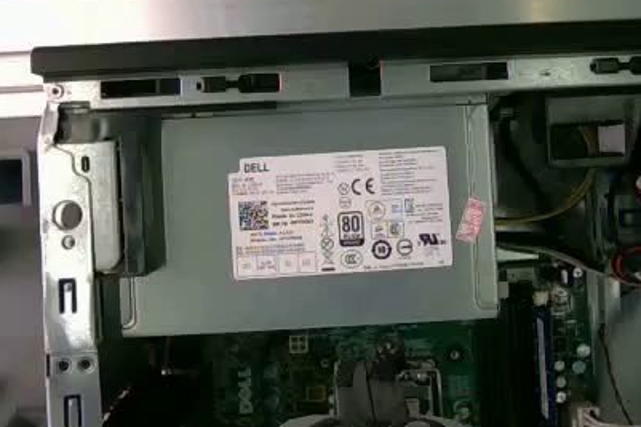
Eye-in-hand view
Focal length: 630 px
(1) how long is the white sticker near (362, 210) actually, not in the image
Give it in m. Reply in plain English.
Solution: Roughly 0.076 metres at its longest.
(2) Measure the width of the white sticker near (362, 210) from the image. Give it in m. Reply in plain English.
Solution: 0.041 metres wide.
